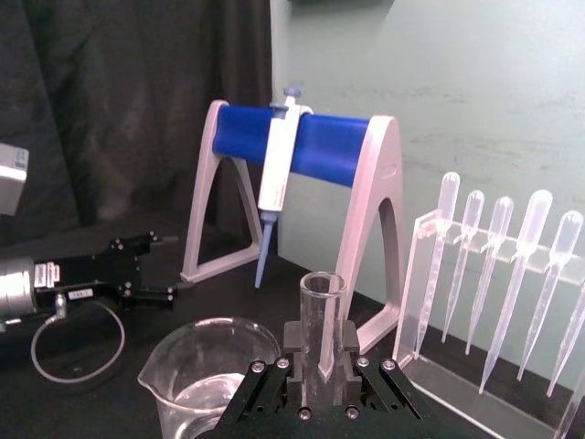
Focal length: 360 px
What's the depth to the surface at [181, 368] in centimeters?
28.6
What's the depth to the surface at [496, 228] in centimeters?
29.8
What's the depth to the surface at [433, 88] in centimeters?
68.3
